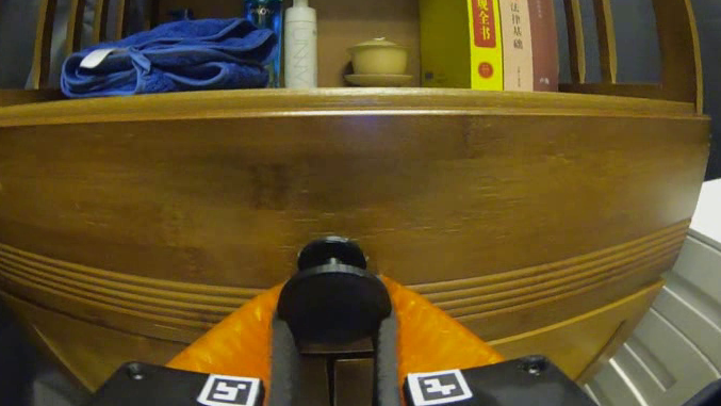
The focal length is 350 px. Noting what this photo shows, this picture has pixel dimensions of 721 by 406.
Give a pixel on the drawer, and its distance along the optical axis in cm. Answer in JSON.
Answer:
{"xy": [326, 197], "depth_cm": 14.3}

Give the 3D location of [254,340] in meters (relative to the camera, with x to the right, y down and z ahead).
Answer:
(-0.035, 0.055, 0.108)

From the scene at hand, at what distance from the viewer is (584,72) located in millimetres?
305

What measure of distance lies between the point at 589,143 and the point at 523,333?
0.13m

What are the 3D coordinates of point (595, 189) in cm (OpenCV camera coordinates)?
(12.9, -0.2, 16.0)

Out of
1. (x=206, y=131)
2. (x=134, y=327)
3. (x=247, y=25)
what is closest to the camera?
(x=206, y=131)

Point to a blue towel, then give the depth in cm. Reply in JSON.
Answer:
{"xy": [171, 58], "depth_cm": 21.0}

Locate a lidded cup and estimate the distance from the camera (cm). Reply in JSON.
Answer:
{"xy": [378, 59], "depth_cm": 39.5}

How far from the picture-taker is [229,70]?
0.23 meters

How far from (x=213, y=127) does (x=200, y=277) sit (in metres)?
0.08

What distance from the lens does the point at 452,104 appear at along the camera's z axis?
0.457 feet

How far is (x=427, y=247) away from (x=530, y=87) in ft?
0.97

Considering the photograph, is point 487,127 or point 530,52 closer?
point 487,127

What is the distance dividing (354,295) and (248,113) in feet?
0.29

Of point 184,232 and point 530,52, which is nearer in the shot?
point 184,232

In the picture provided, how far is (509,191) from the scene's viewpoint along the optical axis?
153 mm

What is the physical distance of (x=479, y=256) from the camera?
163 millimetres

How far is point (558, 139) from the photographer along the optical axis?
146 mm

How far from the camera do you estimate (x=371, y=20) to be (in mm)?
459

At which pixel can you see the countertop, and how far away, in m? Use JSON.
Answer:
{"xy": [326, 101], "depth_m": 0.134}

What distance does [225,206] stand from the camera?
138 mm
